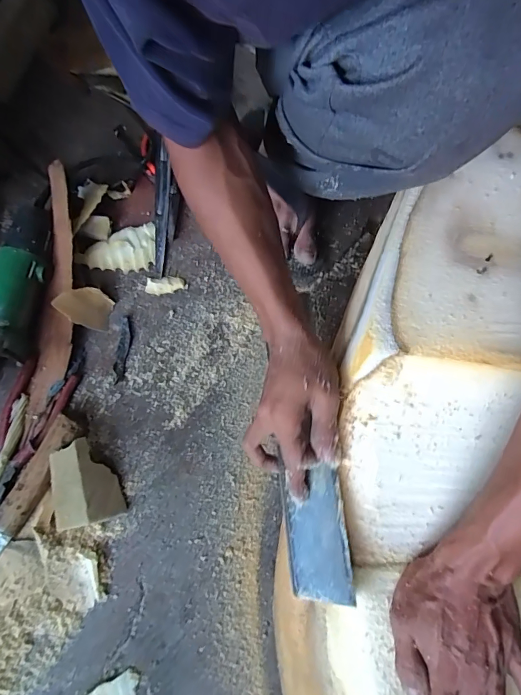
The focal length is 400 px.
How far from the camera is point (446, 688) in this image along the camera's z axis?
311 mm

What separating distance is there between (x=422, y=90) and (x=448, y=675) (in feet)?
1.342

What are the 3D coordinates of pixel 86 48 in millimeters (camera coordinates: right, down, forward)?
(-278, -479, 637)

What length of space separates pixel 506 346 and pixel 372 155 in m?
0.226

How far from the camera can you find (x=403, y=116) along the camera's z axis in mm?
221

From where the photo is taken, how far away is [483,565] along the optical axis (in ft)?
1.014

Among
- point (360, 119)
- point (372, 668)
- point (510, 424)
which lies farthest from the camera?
point (510, 424)

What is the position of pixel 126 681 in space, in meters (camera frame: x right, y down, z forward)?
(-0.146, 0.365, 0.440)

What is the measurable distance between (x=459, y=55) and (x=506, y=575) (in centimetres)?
35.2

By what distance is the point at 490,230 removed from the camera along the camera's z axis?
1.307 feet

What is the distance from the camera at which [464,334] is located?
0.371 metres

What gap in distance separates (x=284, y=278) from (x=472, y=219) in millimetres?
201

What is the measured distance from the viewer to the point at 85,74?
2.090ft

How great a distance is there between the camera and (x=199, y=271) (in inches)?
22.20

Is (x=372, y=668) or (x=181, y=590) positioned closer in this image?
(x=372, y=668)

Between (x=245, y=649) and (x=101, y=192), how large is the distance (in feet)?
1.982

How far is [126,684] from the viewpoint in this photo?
1.440 ft

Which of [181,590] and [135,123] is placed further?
[135,123]

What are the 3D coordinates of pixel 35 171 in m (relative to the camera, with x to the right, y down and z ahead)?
(-0.339, -0.265, 0.601)

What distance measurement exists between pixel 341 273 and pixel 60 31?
23.73 inches

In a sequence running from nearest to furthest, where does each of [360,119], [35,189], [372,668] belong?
1. [360,119]
2. [372,668]
3. [35,189]

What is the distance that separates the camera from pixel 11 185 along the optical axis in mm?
593

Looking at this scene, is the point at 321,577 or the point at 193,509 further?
the point at 193,509
